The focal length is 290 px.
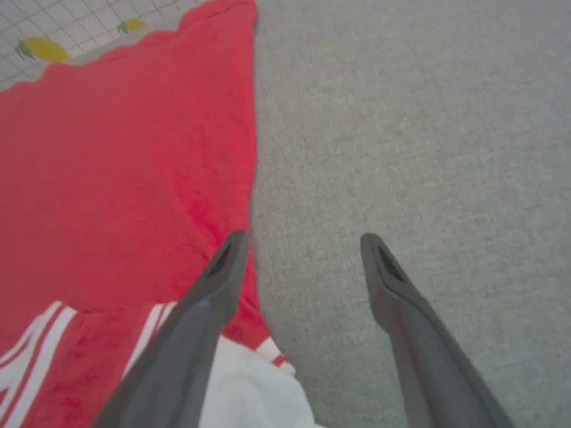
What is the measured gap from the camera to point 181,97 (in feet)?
0.70

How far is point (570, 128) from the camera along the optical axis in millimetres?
136

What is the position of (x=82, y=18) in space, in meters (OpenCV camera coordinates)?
(-0.508, -0.491, 0.718)

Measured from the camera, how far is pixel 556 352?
0.10m

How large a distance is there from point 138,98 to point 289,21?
13.4 centimetres

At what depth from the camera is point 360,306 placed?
12.6 centimetres

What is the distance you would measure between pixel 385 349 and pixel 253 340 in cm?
5.5

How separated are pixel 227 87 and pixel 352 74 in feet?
0.28

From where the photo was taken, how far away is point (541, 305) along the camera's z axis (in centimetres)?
11.1

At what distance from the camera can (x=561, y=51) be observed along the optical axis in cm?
15.6

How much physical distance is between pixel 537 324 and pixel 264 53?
22.6 cm

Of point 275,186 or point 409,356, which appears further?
point 275,186

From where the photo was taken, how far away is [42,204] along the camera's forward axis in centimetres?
20.5

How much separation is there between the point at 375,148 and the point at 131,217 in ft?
0.48

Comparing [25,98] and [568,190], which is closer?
[568,190]

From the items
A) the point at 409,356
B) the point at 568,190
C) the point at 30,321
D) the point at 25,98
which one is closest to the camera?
the point at 409,356

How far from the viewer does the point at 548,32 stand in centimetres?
16.3

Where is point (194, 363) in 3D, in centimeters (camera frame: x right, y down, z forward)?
(-1.9, 3.2, 6.2)

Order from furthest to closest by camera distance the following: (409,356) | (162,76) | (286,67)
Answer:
(162,76) → (286,67) → (409,356)

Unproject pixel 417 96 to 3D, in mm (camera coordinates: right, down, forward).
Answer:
(76, -68, 166)

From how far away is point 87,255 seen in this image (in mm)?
172

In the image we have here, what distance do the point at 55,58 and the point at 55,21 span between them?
0.361ft

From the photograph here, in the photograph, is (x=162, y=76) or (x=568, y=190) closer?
(x=568, y=190)
